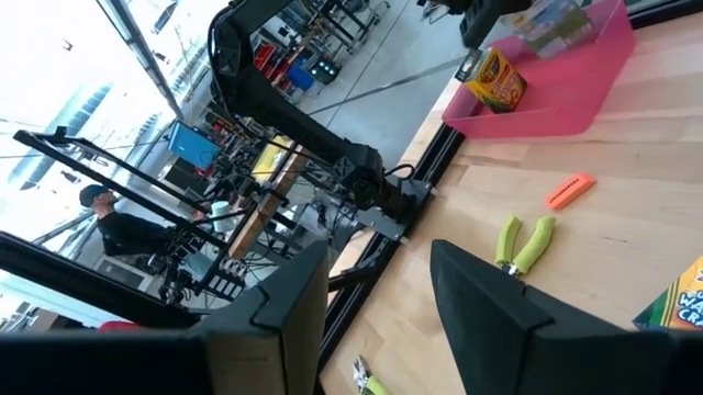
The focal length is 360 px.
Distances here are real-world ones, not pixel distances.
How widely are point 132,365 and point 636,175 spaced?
48.3cm

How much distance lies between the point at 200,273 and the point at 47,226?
353.9cm

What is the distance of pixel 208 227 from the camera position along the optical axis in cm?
201.9

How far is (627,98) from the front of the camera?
44.4 cm

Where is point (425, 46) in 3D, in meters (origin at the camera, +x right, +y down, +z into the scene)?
(0.788, -1.533, 3.680)

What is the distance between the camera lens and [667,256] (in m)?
0.321

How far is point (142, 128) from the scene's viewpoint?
4448 mm

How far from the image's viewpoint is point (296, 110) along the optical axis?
0.596 metres

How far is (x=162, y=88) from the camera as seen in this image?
14.775 feet

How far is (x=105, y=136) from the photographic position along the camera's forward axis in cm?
423.4

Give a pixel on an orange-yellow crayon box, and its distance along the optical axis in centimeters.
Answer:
(500,81), 59.2 centimeters

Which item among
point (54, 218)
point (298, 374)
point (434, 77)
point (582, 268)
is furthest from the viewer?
point (54, 218)

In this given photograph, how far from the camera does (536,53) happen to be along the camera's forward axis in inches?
24.05

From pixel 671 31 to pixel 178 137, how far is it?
134.36 inches

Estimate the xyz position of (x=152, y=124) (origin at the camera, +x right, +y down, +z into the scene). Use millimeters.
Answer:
(-2507, -896, 4520)

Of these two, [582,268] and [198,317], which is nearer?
[582,268]

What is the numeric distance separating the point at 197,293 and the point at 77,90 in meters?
3.544

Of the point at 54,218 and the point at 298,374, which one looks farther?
the point at 54,218
